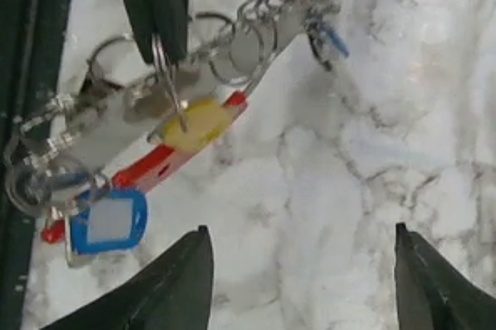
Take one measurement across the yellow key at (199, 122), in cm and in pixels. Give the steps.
Actual span ≈ 2.2 cm
Opposite edges: (170, 147), (222, 105)
Span in the image = √((222 - 170)² + (147 - 105)²) = 67 px
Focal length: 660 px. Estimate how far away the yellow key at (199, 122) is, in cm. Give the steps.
Distance from the camera = focal length × actual span / span in the image = 660 × 2.2 / 67 = 21.7 cm
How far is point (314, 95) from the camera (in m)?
0.412
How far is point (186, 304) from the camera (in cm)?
12.1
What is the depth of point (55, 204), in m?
0.195
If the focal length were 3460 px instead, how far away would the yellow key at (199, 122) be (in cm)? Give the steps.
Distance from the camera = focal length × actual span / span in the image = 3460 × 2.2 / 67 = 113.6 cm
